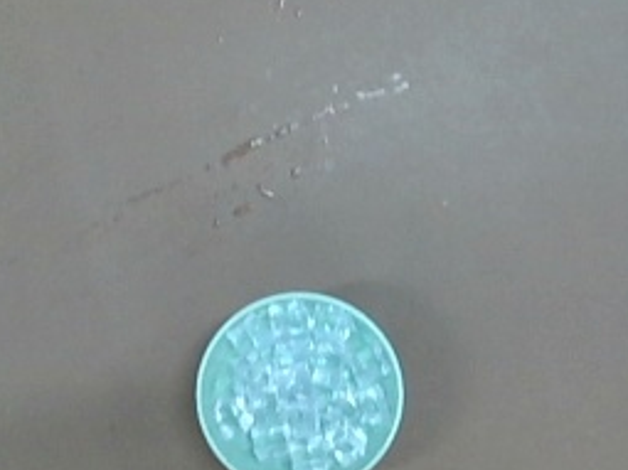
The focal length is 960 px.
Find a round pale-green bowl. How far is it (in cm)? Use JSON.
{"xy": [210, 404], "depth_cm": 62.4}
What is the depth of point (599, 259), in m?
0.670
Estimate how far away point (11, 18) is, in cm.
63.3
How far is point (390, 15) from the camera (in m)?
0.644
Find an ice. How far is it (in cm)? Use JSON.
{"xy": [299, 392], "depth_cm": 63.0}
